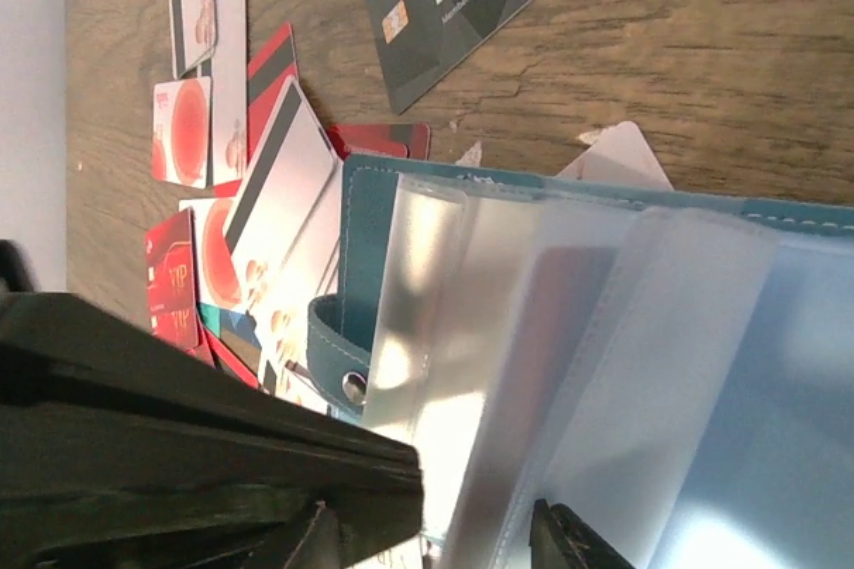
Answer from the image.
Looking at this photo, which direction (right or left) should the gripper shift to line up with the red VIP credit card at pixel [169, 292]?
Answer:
Left.
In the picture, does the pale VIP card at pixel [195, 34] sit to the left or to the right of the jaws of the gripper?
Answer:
Left.
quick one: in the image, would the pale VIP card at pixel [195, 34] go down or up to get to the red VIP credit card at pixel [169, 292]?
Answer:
Down.
